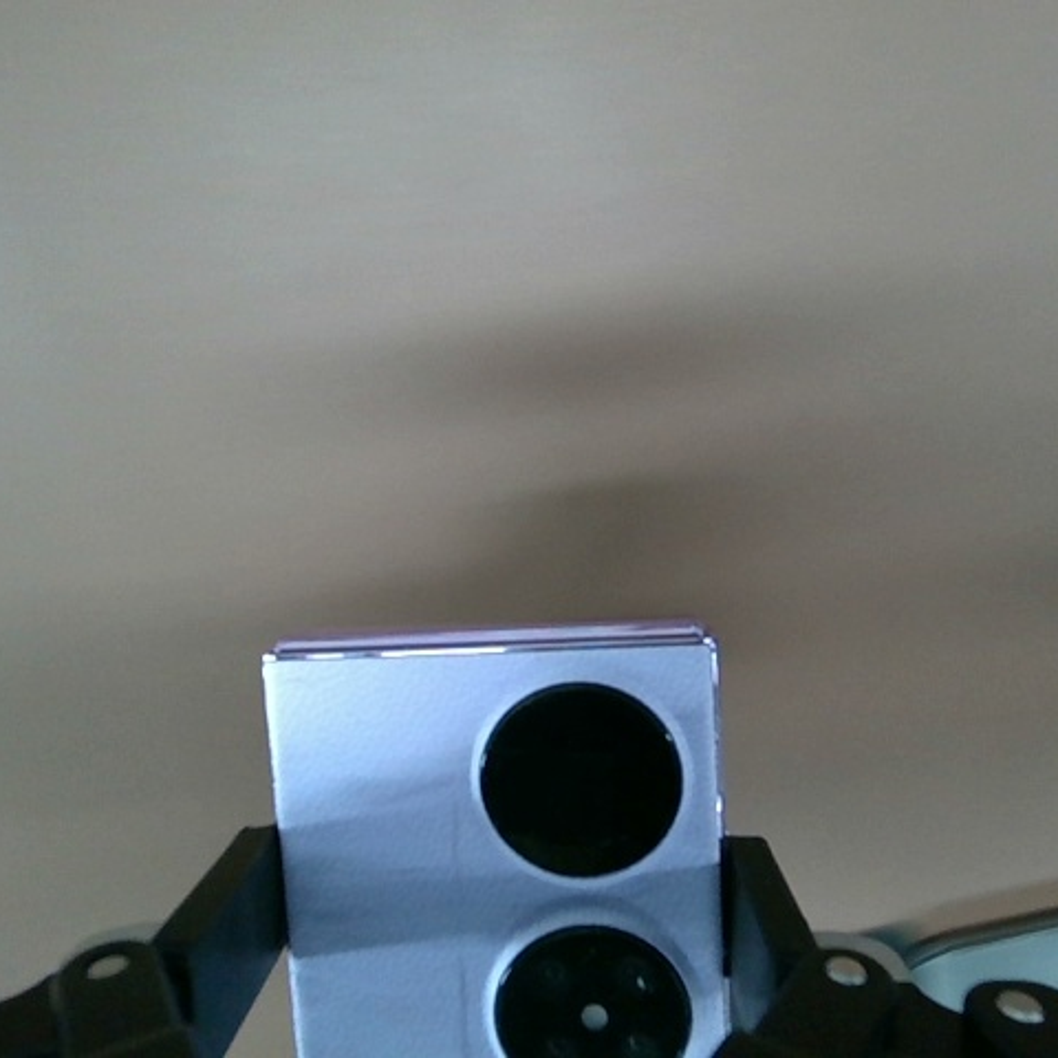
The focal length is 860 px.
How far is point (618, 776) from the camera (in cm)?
13.0
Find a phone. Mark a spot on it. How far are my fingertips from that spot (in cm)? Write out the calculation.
Where the fingertips would meet: at (504, 861), depth ≈ 16.4 cm
Phone: at (499, 794), depth ≈ 13.0 cm
Ahead = object depth - fingertip depth = 13.0 - 16.4 = -3.4 cm
Right of the fingertips ≈ 0.1 cm
Down from the fingertips ≈ -2.3 cm
Total distance = √(ahead² + right² + down²) = √((-3.4)² + 0.1² + (-2.3)²) = 4.1 cm
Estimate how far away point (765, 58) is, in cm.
27.0
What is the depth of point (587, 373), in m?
0.30
